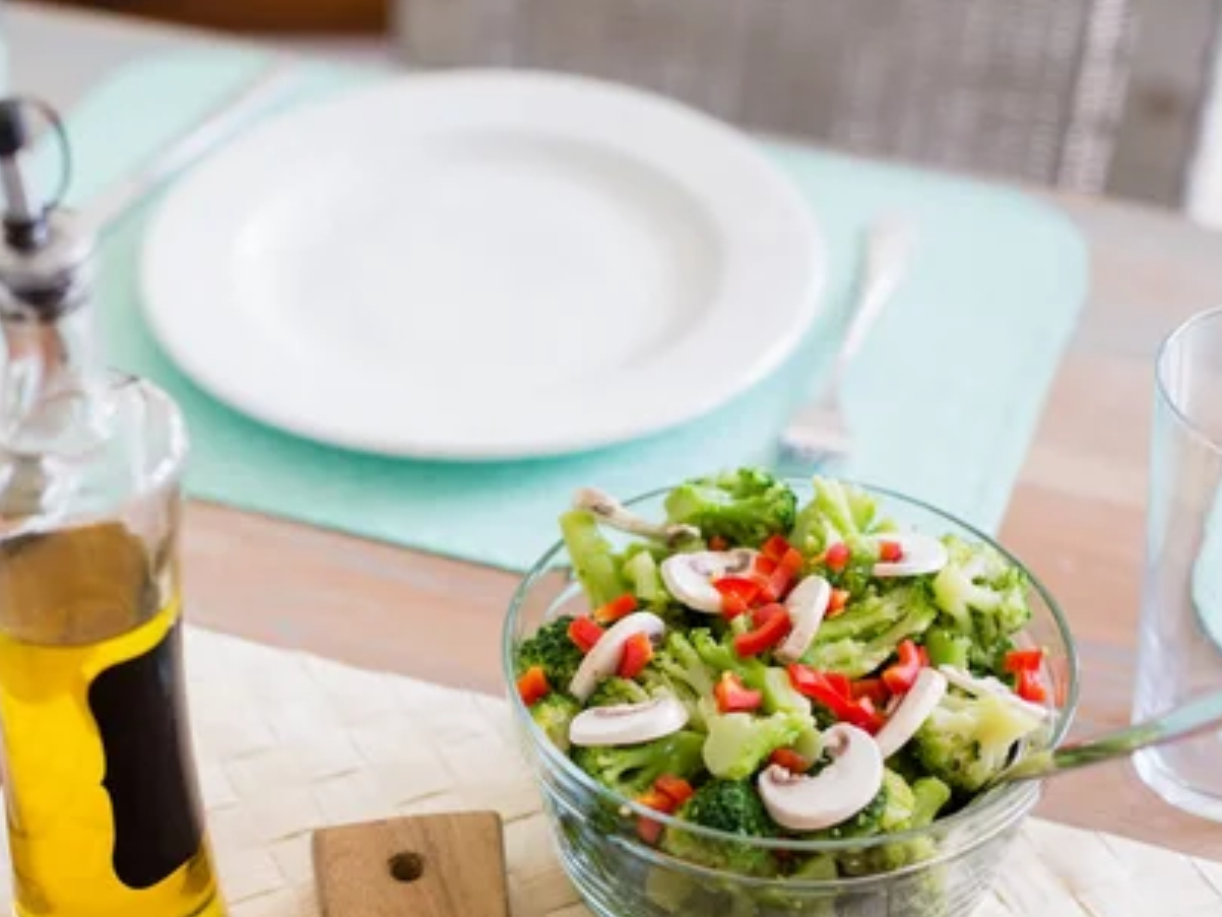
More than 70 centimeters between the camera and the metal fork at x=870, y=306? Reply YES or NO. YES
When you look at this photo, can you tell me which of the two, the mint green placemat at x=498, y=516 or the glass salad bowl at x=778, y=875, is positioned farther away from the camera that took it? The mint green placemat is deeper.
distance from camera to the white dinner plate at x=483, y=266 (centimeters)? Depth: 123.8 centimeters.
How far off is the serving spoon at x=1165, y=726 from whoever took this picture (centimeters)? It's roughly 86.3 centimeters from the lens.
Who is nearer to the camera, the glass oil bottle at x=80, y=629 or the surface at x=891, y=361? the glass oil bottle at x=80, y=629
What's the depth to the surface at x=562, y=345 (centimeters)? Around 119.0 centimeters.
